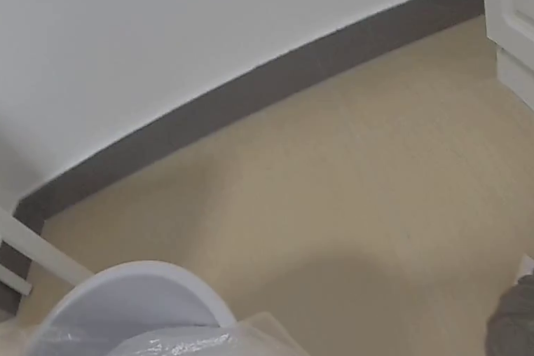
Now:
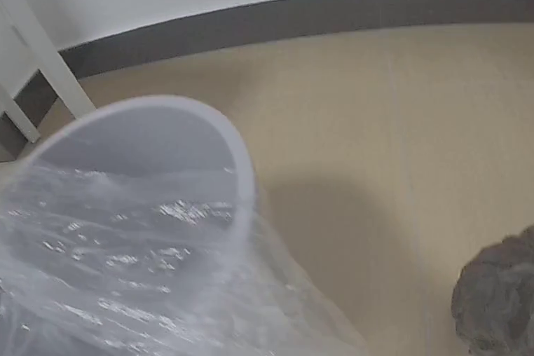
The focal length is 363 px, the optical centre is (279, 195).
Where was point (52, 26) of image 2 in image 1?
[8, 182]
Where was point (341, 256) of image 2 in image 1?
[362, 334]
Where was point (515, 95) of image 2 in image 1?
[476, 102]
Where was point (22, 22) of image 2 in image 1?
out of view
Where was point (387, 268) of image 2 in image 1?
[411, 331]
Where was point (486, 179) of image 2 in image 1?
[479, 202]
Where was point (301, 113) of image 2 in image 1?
[276, 194]
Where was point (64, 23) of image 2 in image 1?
[20, 169]
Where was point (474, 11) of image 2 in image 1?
[407, 31]
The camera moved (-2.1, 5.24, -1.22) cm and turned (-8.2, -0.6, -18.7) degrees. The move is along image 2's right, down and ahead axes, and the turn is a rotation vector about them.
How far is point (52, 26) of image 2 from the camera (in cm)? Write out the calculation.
Match in image 1: (8, 182)
Lens distortion: too large to triangulate
Depth by eye ≈ 74.5 cm
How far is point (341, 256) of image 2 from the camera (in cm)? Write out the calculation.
Match in image 1: (362, 334)
Lens distortion: too large to triangulate
Depth by eye ≈ 42.5 cm
